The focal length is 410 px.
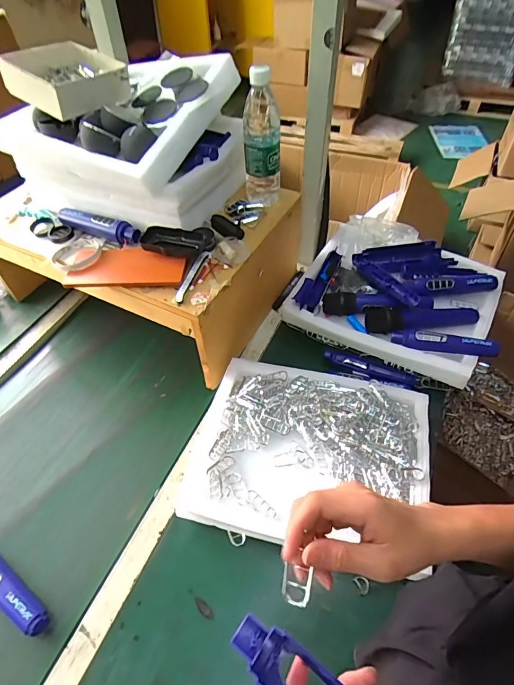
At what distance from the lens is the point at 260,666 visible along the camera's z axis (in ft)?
1.014

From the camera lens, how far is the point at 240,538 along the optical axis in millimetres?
590

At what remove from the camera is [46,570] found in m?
0.579

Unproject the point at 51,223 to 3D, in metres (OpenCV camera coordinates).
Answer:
(-0.395, -0.229, 0.782)

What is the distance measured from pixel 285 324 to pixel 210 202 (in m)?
0.282

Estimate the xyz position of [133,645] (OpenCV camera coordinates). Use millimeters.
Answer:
(-157, 385, 515)

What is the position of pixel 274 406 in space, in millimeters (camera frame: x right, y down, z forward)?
(29, 108, 682)

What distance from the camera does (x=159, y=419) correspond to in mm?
750

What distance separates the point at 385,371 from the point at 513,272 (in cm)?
86.3

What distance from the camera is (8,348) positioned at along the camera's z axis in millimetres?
844

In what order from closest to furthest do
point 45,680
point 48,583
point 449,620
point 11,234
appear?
point 449,620 < point 45,680 < point 48,583 < point 11,234

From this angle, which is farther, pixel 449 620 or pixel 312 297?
pixel 312 297

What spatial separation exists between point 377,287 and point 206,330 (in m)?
0.350

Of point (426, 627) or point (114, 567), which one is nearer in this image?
point (426, 627)

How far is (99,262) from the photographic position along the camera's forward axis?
0.675 m

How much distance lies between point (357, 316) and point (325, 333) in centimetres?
6.9

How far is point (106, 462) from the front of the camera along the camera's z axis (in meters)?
0.693

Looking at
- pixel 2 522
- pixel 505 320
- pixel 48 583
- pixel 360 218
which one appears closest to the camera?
pixel 48 583

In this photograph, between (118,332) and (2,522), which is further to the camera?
(118,332)

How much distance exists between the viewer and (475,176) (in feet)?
7.233

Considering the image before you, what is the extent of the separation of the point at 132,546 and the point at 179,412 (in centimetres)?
23.7

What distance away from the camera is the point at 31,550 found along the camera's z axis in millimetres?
591

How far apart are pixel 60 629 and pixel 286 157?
1.587 metres
